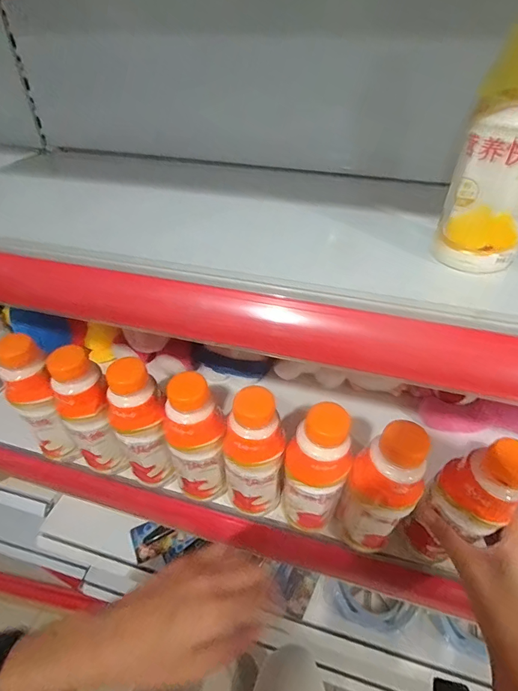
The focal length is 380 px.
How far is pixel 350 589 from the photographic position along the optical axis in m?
0.70

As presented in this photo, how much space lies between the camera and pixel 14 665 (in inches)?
10.05

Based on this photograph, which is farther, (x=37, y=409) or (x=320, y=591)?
(x=320, y=591)

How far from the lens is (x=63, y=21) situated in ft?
1.92

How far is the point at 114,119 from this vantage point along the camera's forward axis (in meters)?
0.72

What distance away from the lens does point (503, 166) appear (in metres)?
0.27

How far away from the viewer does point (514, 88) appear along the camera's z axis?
249 mm

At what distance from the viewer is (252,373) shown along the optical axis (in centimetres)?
63.6

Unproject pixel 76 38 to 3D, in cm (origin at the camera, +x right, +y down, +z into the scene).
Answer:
(-29.1, -48.7, 60.9)

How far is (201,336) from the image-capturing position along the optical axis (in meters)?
0.30

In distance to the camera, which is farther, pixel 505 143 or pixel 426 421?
pixel 426 421

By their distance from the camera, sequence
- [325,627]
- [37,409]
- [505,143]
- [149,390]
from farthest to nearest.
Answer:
1. [325,627]
2. [37,409]
3. [149,390]
4. [505,143]

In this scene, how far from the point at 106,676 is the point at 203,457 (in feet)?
0.64

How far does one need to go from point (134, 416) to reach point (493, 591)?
37.2 cm

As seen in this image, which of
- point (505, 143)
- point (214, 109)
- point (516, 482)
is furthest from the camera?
point (214, 109)

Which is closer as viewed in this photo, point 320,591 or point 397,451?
point 397,451

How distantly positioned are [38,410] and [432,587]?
50.6 centimetres

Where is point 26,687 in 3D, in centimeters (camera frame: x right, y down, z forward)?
(-15.2, 22.3, 24.9)

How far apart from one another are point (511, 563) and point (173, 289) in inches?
15.05

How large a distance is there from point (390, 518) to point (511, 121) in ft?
1.14

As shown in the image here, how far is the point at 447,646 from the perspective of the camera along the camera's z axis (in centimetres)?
63.8

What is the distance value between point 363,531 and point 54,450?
0.41 m

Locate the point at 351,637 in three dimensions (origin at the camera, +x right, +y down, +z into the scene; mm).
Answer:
(165, 520, 674)
